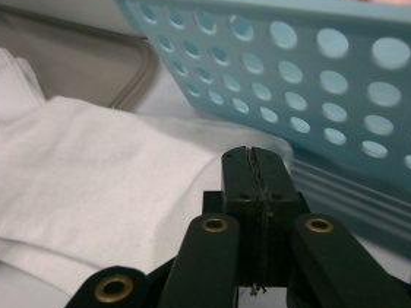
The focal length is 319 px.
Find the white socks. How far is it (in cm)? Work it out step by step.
Position in the image: (72, 175)
Endpoints: (59, 287), (117, 111)
Size in the image = √((117 − 59)² + (287 − 111)²) = 185 px
Actual size ≈ 9.6 cm
Distance = focal length × actual size ÷ size in the image = 319 × 9.6 ÷ 185 = 16.6 cm
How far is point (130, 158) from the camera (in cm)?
16.9
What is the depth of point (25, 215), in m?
0.165
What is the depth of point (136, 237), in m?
0.137
